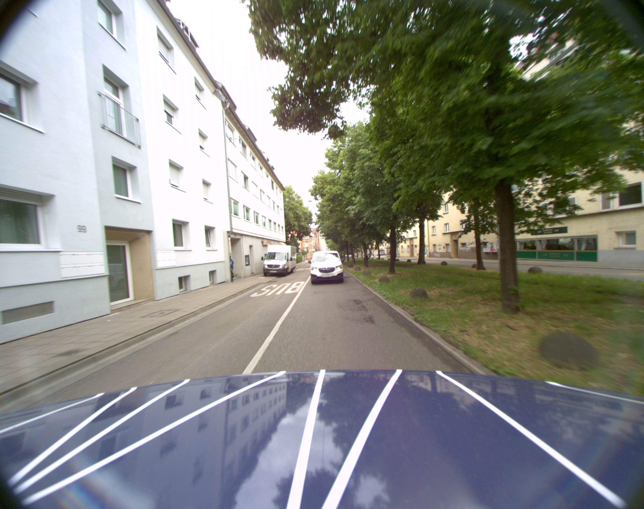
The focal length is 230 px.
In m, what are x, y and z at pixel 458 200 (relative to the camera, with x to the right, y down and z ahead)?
(2.38, -0.99, 3.97)

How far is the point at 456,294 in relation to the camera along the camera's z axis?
7.09 meters

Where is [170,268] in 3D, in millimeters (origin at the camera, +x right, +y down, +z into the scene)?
(-6667, 518, 9883)

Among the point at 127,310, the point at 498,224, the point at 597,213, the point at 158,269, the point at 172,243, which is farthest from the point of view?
the point at 597,213

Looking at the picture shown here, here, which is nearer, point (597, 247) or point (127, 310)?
point (127, 310)

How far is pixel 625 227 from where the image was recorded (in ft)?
45.3

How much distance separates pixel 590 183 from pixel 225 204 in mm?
16148

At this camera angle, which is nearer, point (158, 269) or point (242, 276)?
point (158, 269)

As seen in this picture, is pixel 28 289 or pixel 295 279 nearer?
pixel 28 289

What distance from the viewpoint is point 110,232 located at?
7369 mm

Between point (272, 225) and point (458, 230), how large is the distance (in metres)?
25.2

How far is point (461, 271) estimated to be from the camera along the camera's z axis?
43.1 ft

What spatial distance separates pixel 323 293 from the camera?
9.69 metres

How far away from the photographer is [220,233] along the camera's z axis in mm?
14708

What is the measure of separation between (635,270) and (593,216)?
5595 mm

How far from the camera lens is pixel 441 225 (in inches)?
1394

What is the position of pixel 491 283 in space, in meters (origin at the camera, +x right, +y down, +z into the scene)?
(6.10, 0.96, 8.19)

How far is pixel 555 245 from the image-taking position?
23.1m

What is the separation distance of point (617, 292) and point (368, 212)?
7657mm

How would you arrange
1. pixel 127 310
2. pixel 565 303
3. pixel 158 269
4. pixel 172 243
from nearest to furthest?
1. pixel 565 303
2. pixel 127 310
3. pixel 158 269
4. pixel 172 243

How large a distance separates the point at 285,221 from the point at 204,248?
25104mm

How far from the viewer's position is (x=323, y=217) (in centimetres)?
2775

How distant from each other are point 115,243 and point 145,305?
8.15 ft
